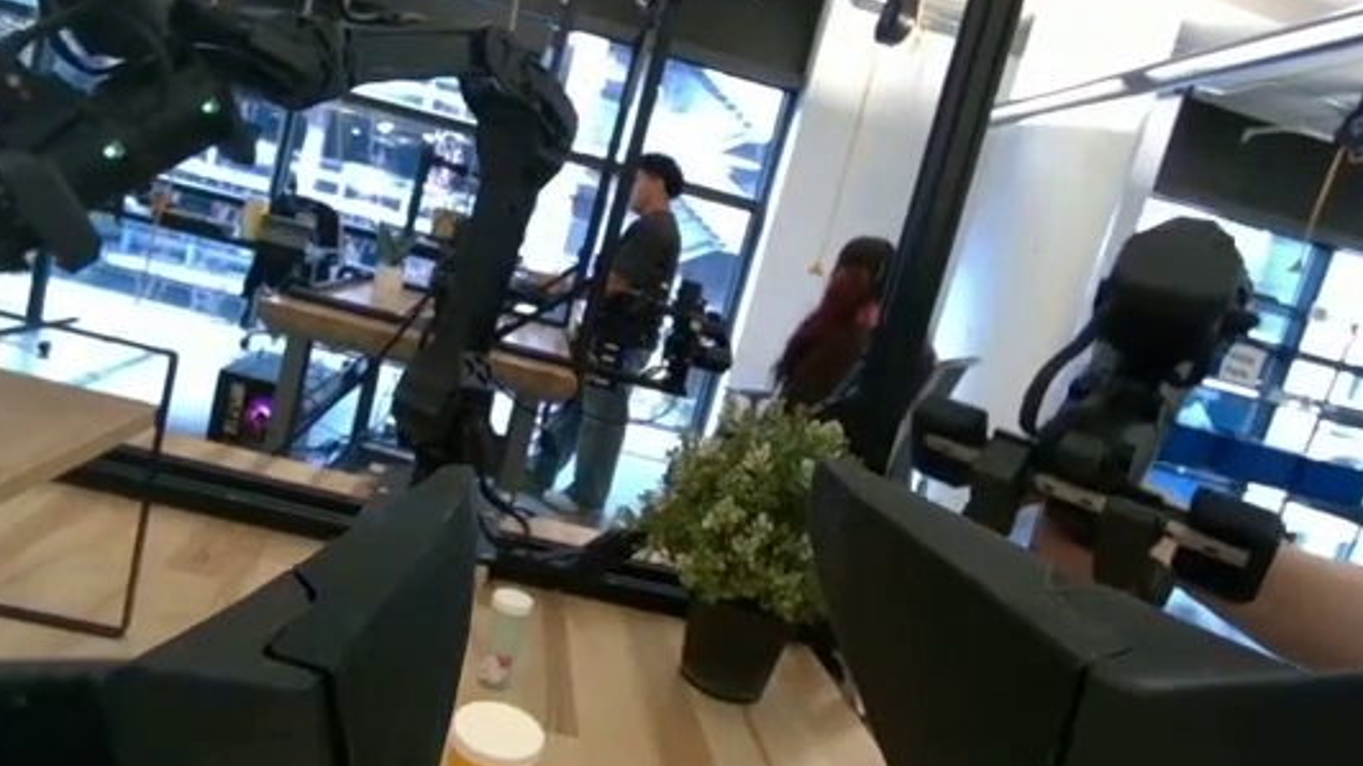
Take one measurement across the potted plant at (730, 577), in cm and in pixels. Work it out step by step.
Actual size: about 21.7 cm
Edges: (716, 694), (752, 405)
Size in the image = sqrt((752 - 716)^2 + (694 - 405)^2) = 291 px
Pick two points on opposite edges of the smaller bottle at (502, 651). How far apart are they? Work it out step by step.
Actual size: about 6.8 cm
Edges: (496, 686), (515, 591)
Size in the image = sqrt((515 - 496)^2 + (686 - 591)^2) = 97 px
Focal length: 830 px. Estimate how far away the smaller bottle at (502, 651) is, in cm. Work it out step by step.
Distance from the camera = focal length * actual size / size in the image = 830 * 6.8 / 97 = 58.2 cm
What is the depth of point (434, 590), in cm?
8.4
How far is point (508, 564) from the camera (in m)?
0.732
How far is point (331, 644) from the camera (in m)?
0.061
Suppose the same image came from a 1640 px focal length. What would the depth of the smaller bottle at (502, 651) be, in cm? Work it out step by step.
Distance from the camera = focal length * actual size / size in the image = 1640 * 6.8 / 97 = 115.0 cm
